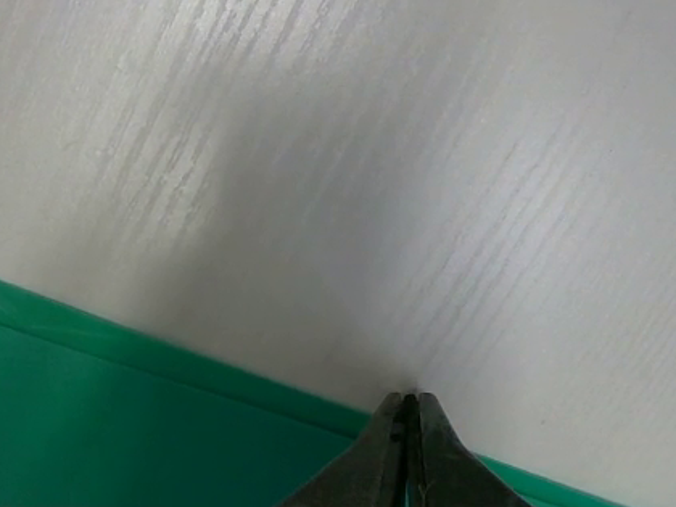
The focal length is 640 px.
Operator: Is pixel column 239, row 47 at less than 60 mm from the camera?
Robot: no
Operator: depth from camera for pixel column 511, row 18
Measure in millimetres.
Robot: about 129 mm
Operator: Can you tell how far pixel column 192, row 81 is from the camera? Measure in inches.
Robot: about 4.9 in
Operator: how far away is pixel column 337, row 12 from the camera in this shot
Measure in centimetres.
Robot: about 12.5 cm
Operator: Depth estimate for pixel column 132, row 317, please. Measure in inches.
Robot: about 5.2 in
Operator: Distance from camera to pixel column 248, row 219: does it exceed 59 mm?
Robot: yes
